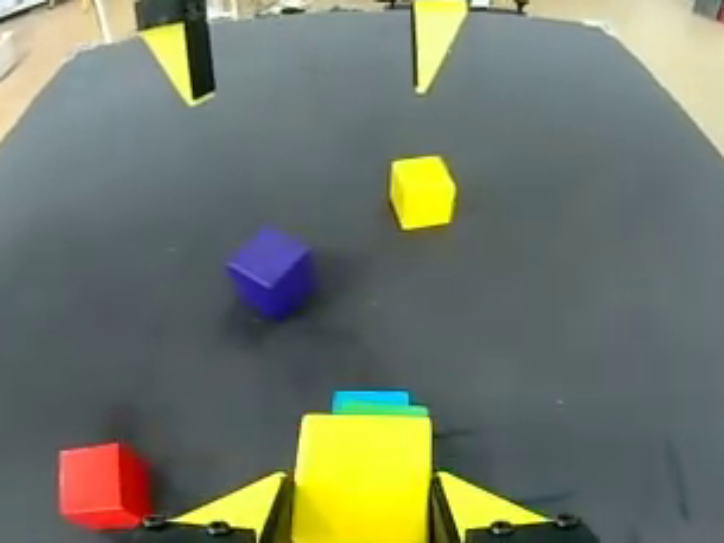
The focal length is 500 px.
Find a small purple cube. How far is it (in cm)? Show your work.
Position in the image: (271, 269)
Opposite edges: (246, 244), (303, 301)
Apparent size = √((303 − 246)² + (301 − 244)²) = 81 px
Real size ≈ 4.2 cm
Depth = focal length × real size ÷ apparent size = 500 × 4.2 ÷ 81 = 25.9 cm
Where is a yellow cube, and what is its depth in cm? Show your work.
Position in the image: (423, 190)
Opposite edges: (422, 157), (422, 226)
Apparent size = 226 − 157 = 69 px
Real size ≈ 4.1 cm
Depth = focal length × real size ÷ apparent size = 500 × 4.1 ÷ 69 = 29.7 cm
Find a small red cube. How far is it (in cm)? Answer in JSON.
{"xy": [103, 480], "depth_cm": 17.3}
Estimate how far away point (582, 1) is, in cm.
273.9
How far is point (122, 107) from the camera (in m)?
0.40
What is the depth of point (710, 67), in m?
2.27
